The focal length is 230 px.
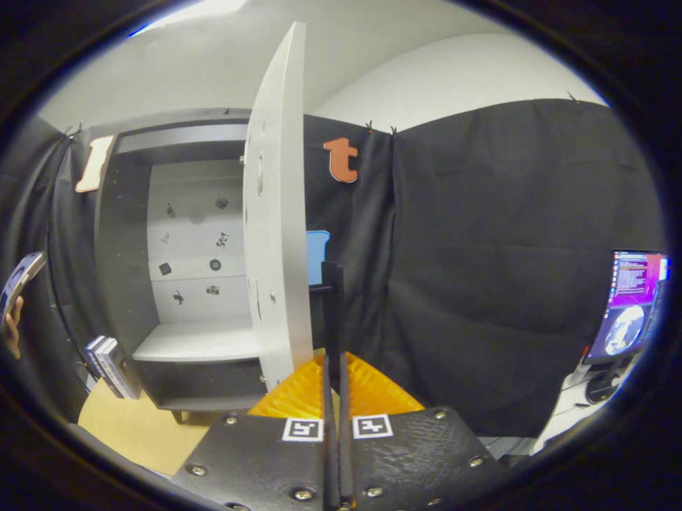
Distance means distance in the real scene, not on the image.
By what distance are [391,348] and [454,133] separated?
147.7cm

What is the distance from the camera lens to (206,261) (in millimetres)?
643

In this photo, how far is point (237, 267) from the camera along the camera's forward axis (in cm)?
68.7

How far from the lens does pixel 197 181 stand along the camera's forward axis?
0.62 m

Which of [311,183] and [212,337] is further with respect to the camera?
[311,183]

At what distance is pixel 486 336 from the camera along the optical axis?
0.83 metres

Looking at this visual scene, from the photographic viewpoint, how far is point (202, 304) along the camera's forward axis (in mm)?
631

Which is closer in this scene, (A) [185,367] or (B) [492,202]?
(A) [185,367]

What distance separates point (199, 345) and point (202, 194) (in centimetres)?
52.3

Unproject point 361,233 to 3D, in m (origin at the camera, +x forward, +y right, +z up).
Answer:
(1.238, 0.109, 0.138)

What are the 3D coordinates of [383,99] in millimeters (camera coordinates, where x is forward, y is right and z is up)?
(1527, 375, 1524)

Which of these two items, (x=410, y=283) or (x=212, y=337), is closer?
(x=212, y=337)

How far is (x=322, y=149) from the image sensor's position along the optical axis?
3.596 feet

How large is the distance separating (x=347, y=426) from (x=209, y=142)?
631 millimetres

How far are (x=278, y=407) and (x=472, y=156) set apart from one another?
1164 millimetres

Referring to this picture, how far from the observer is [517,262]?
28.57 inches

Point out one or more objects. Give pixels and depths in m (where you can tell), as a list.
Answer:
- table [135,426]
- cabinet door [278,213]
- phone [21,279]
- bare shelf [199,341]: 0.485 m

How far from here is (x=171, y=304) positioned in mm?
583
